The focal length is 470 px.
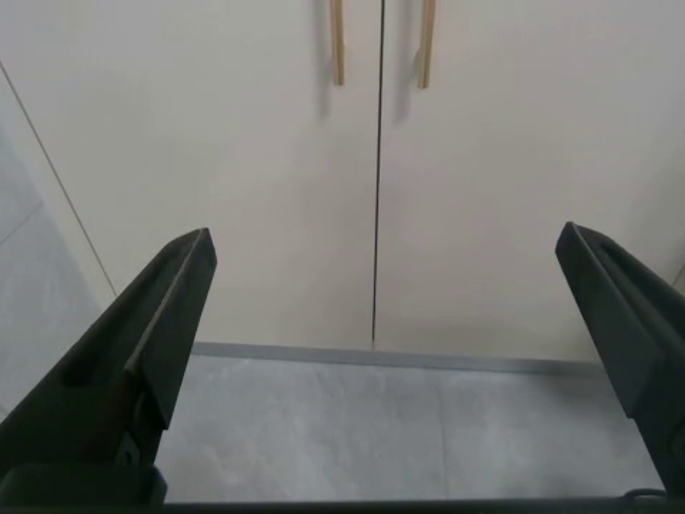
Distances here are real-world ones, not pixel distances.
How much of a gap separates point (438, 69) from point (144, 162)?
343 millimetres

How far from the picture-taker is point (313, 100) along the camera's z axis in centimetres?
46.9

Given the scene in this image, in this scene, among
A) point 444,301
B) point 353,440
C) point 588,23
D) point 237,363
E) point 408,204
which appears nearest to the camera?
point 588,23

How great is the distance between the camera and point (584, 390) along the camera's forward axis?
2.581 ft

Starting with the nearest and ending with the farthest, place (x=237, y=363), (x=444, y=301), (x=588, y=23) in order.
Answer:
(x=588, y=23) < (x=444, y=301) < (x=237, y=363)

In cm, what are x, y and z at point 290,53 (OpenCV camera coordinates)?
(-5.1, -19.4, 44.0)

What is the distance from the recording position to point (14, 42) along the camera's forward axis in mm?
457

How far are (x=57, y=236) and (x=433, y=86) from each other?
1.708 ft

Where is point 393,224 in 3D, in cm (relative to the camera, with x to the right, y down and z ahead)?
(6.1, -3.8, 56.3)

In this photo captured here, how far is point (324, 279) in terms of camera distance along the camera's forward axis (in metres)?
0.633

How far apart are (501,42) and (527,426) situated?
0.603m

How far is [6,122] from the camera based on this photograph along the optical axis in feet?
1.699

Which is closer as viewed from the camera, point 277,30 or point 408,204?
point 277,30

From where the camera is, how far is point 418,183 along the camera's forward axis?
1.711ft

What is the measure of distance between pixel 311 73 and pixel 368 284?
29.3cm

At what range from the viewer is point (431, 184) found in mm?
521

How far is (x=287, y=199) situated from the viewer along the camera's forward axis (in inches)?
21.73

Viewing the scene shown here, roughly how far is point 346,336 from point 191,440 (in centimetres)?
30.7

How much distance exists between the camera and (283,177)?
532 mm

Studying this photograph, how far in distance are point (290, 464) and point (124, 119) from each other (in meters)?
0.541

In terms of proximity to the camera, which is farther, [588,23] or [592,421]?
[592,421]

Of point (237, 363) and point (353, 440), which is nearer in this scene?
point (353, 440)

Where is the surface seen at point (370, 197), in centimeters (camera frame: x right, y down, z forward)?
(3.1, -6.8, 54.0)
